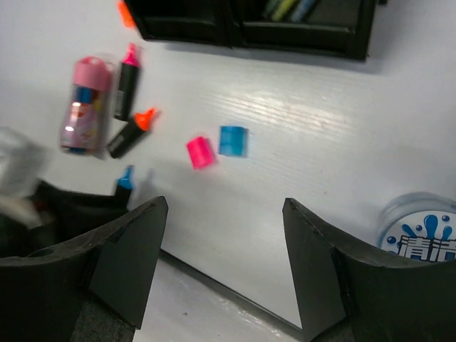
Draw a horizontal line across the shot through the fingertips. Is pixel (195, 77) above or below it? Above
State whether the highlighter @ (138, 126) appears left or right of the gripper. Left
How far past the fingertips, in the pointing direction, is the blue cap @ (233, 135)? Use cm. 13.1cm
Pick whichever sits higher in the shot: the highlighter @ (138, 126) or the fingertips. The highlighter @ (138, 126)
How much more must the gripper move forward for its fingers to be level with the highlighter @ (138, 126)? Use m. 0.181m
